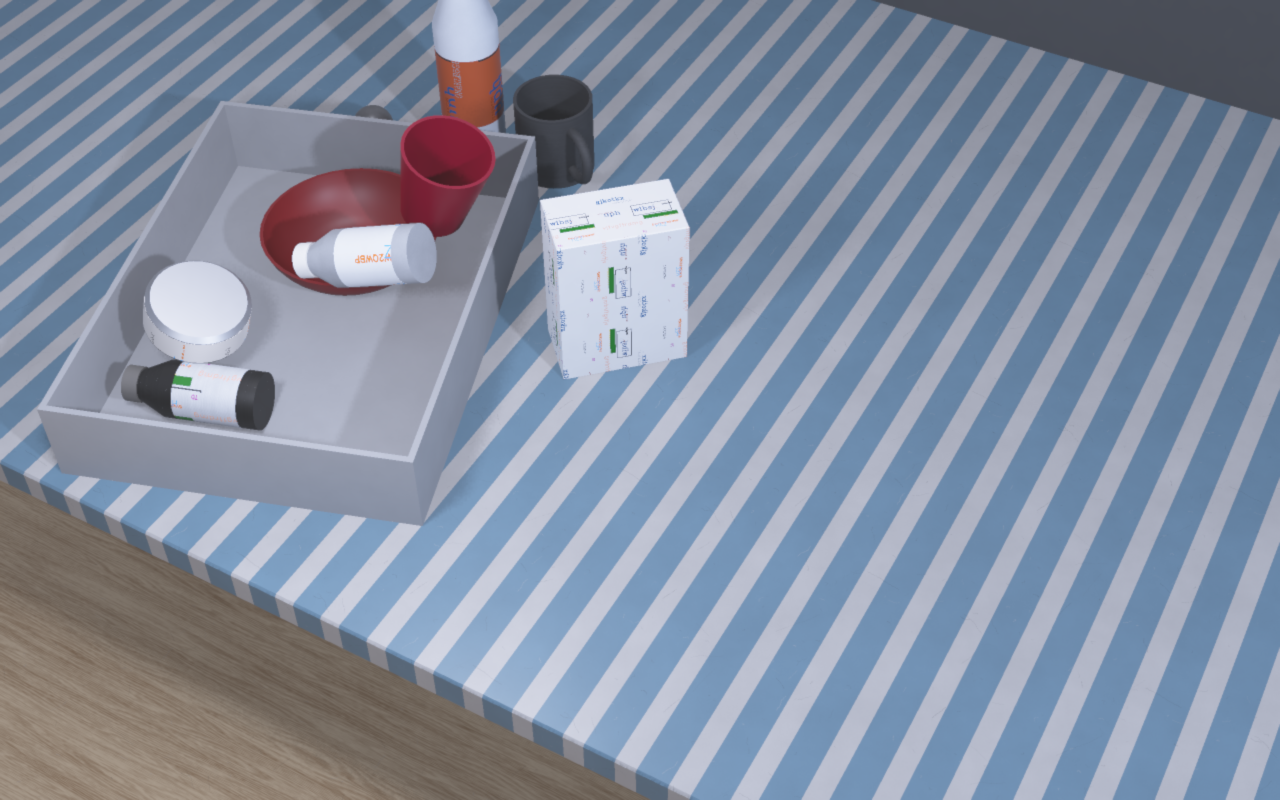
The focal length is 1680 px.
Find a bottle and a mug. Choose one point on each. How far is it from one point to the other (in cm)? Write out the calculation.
Bottle: pixel (369, 256), depth ≈ 137.9 cm
Mug: pixel (557, 138), depth ≈ 154.7 cm
Offset across the image ≈ 19.1 cm
Depth offset = 154.7 − 137.9 = 16.8 cm
Total distance = √(offset across the image² + depth offset²) = √(19.1² + 16.8²) = 25.4 cm
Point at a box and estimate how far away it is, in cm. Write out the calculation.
Location: (616, 277)
Edges: (546, 290), (688, 267)
Size in the image = √((688 − 546)² + (290 − 267)²) = 144 px
Actual size ≈ 11.8 cm
Distance from the camera = focal length × actual size ÷ size in the image = 1680 × 11.8 ÷ 144 = 137.7 cm
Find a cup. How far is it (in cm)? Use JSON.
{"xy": [443, 163], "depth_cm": 147.9}
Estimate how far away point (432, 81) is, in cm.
170.8
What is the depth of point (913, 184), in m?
1.592
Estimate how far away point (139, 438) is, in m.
1.295
